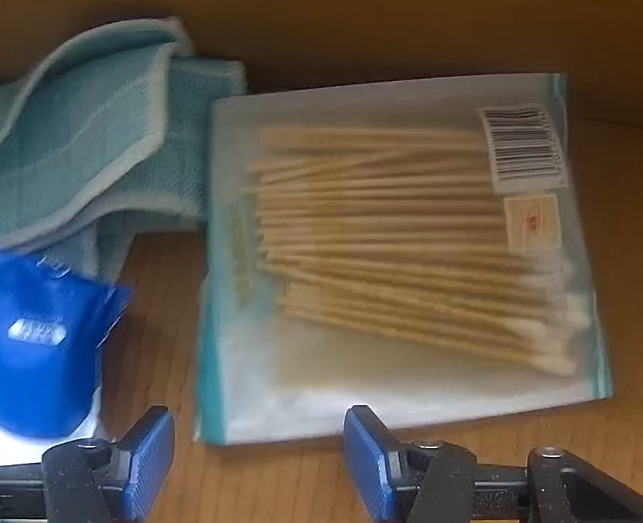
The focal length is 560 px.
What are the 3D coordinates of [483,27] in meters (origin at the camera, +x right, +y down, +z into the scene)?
(0.050, -0.071, 0.153)

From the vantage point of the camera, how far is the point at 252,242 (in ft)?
0.563

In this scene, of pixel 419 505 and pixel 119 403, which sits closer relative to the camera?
pixel 419 505

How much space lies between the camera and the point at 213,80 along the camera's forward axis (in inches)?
7.00

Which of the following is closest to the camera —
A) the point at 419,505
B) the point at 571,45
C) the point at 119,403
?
the point at 419,505

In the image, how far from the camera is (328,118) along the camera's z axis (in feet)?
0.584

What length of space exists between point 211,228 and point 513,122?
10.1cm

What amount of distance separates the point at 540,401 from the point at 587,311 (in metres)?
0.030

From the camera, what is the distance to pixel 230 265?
0.561ft

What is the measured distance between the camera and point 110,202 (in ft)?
0.536

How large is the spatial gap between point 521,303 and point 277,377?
0.076m

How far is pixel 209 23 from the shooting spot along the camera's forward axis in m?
0.165

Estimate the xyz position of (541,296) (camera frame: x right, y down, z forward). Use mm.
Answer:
(65, 10, 154)

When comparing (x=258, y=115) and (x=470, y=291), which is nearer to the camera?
(x=470, y=291)

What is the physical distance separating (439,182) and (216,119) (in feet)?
0.247

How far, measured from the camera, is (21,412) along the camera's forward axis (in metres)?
0.141

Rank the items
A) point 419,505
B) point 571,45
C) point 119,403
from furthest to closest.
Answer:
1. point 119,403
2. point 571,45
3. point 419,505

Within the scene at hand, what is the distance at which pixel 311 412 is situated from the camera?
0.160m

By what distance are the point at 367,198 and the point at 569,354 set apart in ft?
0.255

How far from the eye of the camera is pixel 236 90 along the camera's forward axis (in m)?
0.182

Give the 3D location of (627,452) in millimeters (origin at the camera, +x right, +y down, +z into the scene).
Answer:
(101, 60, 153)

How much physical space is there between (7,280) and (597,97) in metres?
0.204

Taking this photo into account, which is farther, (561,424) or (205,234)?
(205,234)
